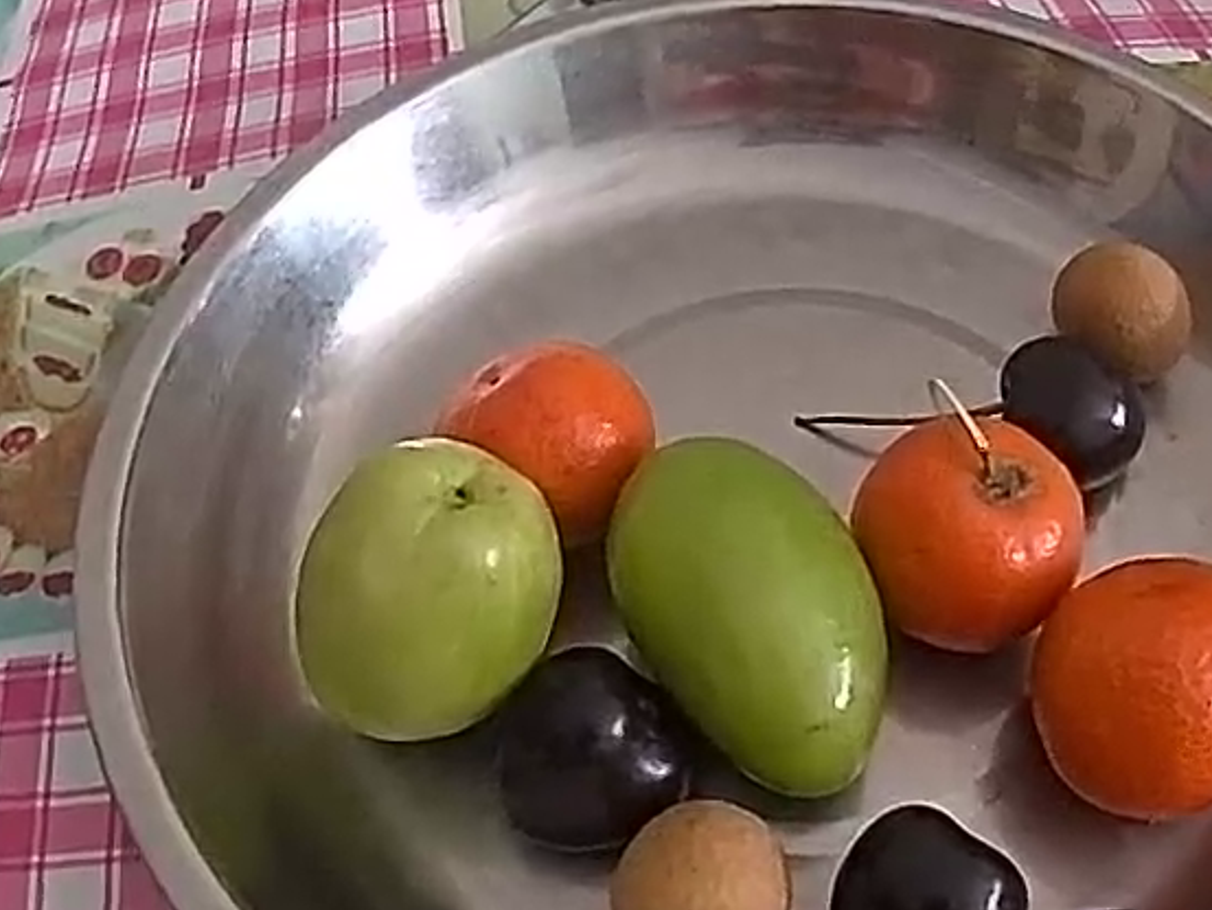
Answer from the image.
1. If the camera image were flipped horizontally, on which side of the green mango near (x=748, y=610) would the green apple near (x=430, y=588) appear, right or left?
right
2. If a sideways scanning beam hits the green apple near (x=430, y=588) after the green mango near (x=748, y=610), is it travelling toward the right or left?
left
